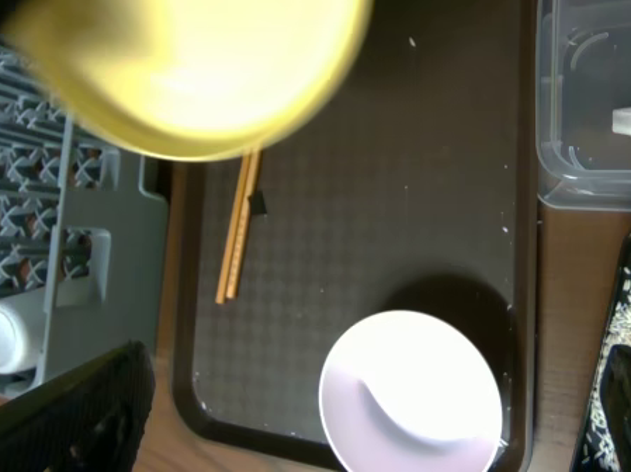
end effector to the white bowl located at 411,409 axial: 16.6 centimetres
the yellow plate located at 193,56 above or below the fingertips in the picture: above
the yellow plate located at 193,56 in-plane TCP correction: left by 9.1 centimetres / up by 5.0 centimetres
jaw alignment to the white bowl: right by 2.7 centimetres / down by 18.7 centimetres
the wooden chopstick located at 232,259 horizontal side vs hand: left
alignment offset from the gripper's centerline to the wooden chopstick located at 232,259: left by 12.1 centimetres / down by 12.4 centimetres
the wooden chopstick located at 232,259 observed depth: 39.2 centimetres
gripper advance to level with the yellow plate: 16.9 centimetres
